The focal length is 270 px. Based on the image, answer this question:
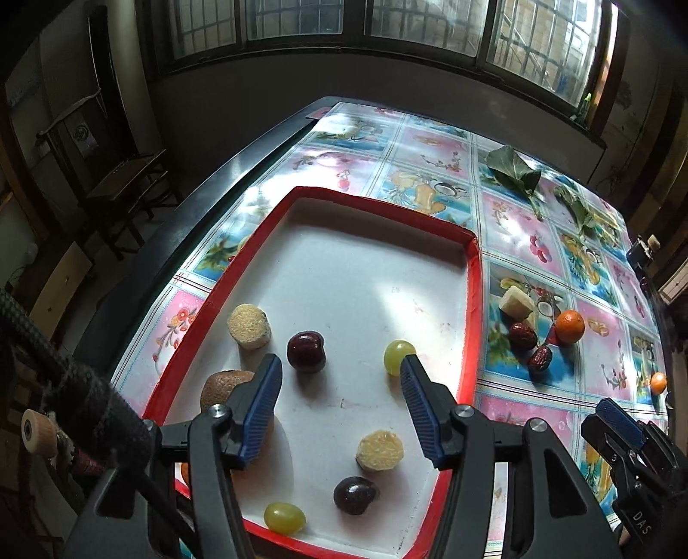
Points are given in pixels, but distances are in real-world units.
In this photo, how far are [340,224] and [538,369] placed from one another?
0.24 meters

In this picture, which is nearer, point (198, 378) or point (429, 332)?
point (198, 378)

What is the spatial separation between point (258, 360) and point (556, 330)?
0.951 feet

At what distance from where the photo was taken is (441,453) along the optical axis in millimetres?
64

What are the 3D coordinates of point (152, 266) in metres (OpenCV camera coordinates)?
(-0.202, -0.026, 0.232)

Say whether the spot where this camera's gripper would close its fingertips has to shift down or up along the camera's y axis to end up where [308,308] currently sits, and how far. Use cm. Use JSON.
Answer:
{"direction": "up", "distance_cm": 2.0}

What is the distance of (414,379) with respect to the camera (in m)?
0.10

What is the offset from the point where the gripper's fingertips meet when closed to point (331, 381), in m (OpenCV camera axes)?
(-0.007, 0.031, 0.054)

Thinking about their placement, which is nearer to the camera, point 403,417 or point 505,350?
point 403,417

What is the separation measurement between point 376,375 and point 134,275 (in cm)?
26.7

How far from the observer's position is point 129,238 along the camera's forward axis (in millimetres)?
1193

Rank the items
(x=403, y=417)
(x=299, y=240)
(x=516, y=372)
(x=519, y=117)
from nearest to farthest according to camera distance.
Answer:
(x=403, y=417), (x=516, y=372), (x=299, y=240), (x=519, y=117)

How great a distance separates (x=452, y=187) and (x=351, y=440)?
342 millimetres

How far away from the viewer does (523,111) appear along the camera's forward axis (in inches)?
30.99

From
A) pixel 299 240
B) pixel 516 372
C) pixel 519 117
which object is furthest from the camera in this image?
pixel 519 117

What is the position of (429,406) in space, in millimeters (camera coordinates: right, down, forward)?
(30, 40, 81)

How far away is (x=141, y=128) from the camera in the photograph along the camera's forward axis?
1050 mm

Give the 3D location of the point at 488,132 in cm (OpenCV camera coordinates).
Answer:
(69.6, -74.8, 94.5)

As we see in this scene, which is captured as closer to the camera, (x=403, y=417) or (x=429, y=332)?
(x=403, y=417)

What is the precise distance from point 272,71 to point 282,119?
0.940ft

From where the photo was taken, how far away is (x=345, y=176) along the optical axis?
0.34m

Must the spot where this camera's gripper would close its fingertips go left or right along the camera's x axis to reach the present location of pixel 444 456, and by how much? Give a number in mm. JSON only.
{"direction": "right", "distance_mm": 30}

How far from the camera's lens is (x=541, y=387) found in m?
0.18

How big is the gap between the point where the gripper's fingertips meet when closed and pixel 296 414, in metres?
0.07

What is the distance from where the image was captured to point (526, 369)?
19.3 centimetres

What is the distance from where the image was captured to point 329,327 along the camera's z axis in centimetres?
20.9

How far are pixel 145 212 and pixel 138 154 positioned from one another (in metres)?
0.45
